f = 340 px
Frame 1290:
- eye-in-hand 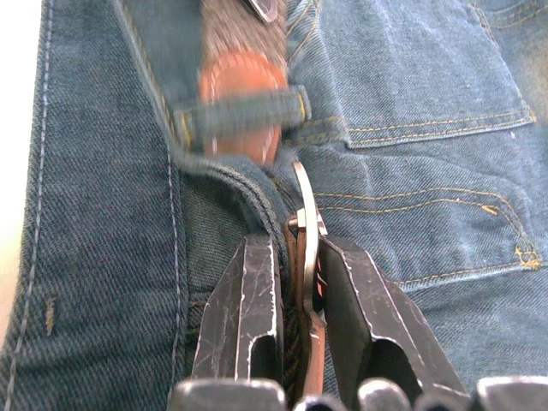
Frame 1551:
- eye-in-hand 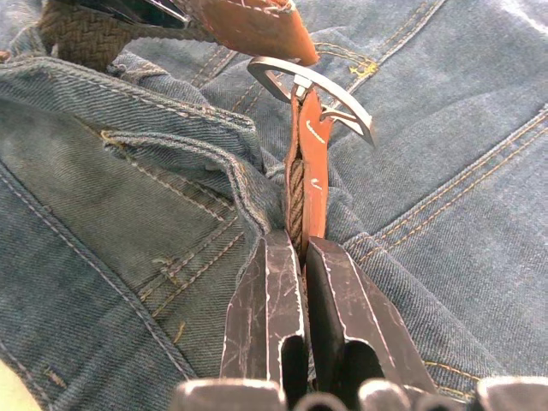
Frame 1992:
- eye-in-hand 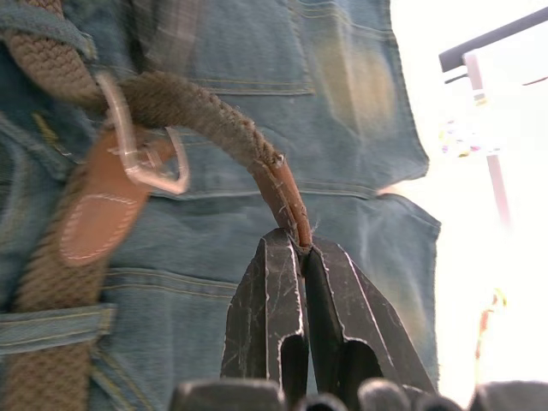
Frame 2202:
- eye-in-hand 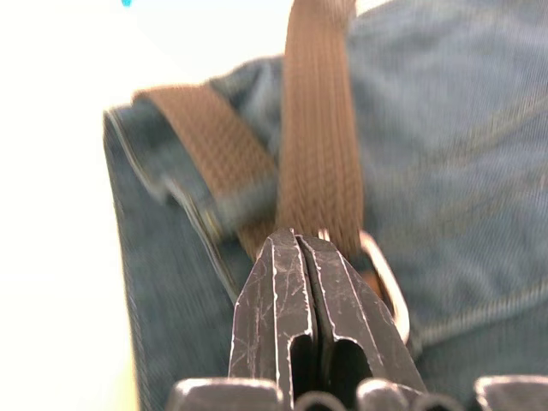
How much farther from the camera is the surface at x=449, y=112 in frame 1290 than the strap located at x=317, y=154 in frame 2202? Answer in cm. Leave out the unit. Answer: 6.2
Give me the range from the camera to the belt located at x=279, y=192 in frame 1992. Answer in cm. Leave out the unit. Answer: 9.2
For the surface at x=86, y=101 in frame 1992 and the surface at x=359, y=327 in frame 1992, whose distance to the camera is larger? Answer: surface at x=86, y=101 in frame 1992
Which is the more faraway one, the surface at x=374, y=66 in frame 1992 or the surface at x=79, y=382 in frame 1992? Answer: surface at x=374, y=66 in frame 1992
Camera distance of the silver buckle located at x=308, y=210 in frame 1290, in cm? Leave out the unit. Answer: 9.4
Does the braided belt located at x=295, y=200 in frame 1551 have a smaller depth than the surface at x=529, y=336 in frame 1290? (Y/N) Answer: Y
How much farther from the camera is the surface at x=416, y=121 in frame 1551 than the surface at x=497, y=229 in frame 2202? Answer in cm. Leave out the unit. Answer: 5.8
